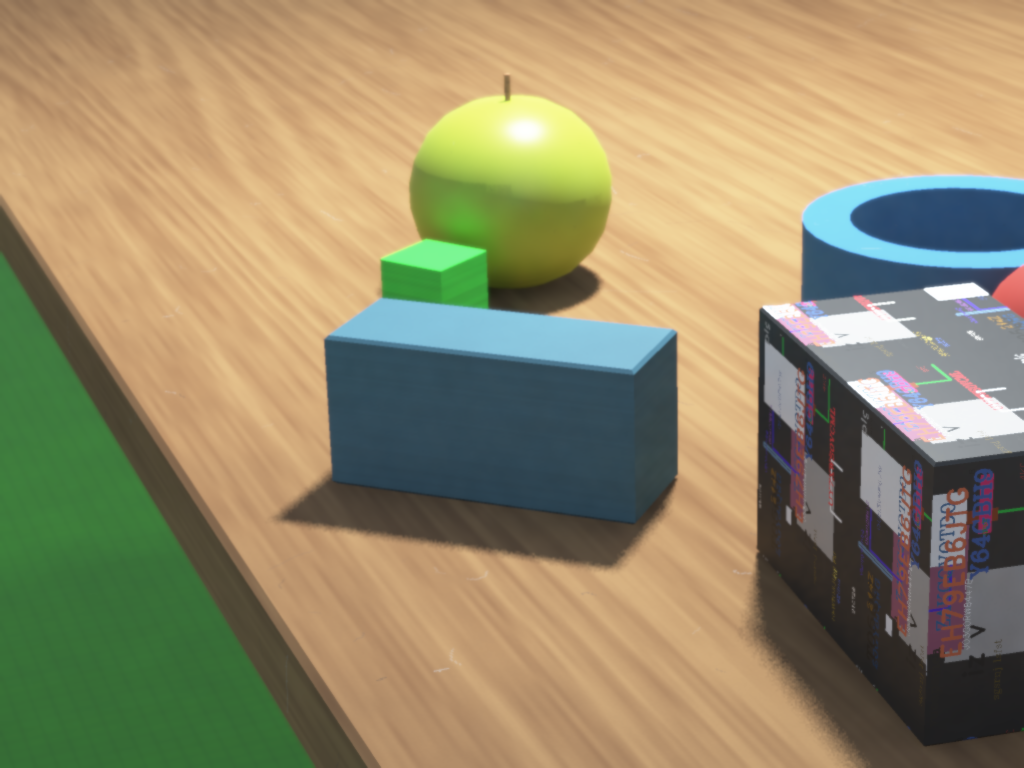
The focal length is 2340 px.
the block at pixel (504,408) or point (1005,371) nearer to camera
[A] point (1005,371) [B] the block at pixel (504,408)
A
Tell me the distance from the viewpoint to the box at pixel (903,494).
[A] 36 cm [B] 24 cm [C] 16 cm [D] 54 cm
D
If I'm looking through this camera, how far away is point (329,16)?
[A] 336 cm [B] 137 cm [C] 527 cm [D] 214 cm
B
